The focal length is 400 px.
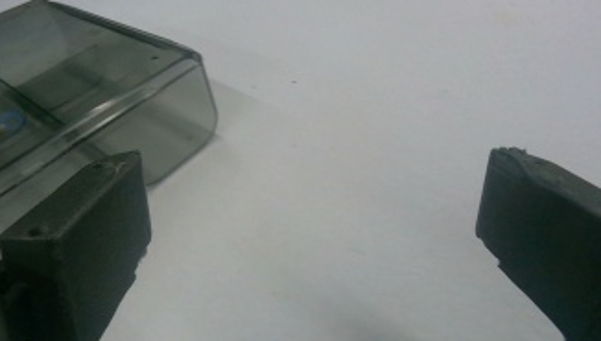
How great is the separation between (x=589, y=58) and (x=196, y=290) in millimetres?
247

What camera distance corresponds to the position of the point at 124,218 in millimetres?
83

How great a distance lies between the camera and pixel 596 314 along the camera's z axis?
0.227 ft

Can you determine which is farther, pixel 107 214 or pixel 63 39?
pixel 63 39

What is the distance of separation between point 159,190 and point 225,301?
0.073 m

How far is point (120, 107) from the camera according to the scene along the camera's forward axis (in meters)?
0.169

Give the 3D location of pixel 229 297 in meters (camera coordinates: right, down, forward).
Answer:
(-0.027, 0.048, 0.151)

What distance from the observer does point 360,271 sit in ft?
0.504

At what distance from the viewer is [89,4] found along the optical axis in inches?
15.42

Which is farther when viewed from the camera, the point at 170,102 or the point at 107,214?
the point at 170,102

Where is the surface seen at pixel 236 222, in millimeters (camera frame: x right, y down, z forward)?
(-28, 23, 177)

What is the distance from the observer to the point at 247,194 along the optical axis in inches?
7.39

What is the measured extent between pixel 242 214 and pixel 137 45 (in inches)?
4.76

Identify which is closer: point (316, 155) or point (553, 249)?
point (553, 249)

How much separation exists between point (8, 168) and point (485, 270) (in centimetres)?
18.4

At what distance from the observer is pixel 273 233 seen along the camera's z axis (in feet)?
0.560

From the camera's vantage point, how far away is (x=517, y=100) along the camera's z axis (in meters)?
0.215
